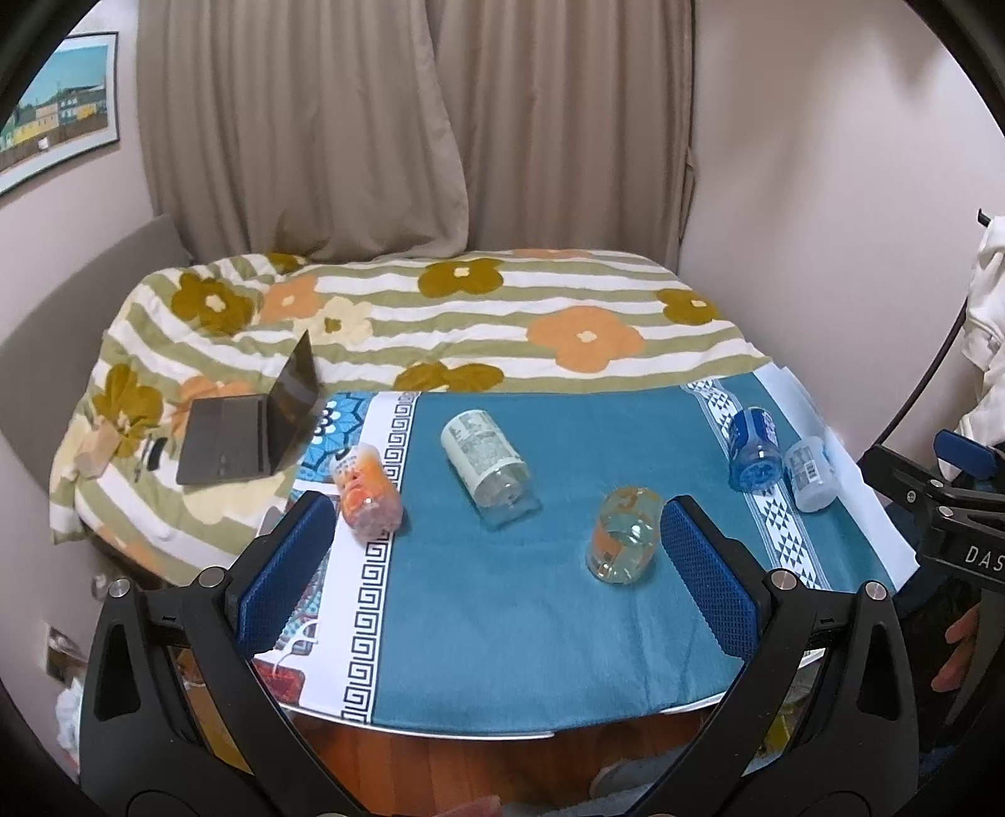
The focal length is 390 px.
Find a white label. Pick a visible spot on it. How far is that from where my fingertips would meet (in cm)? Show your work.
Where the fingertips would meet: at (498, 487), depth: about 13.1 cm
White label: at (487, 462), depth: about 35.6 cm
Forward = object depth - fingertip depth = 35.6 - 13.1 = 22.5 cm
Right of the fingertips: about -1.1 cm
Down from the fingertips: about 3.6 cm
Straight-line distance = sqrt(forward^2 + right^2 + down^2) = sqrt(22.5^2 + (-1.1)^2 + 3.6^2) = 22.8 cm
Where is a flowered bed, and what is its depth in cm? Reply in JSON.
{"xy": [566, 302], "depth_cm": 107.6}
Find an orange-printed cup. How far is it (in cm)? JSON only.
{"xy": [368, 491], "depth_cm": 33.1}
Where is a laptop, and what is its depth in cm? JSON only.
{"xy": [252, 428], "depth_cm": 72.6}
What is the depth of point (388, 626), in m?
0.284
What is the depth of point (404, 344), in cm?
95.5
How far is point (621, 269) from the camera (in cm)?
126.9
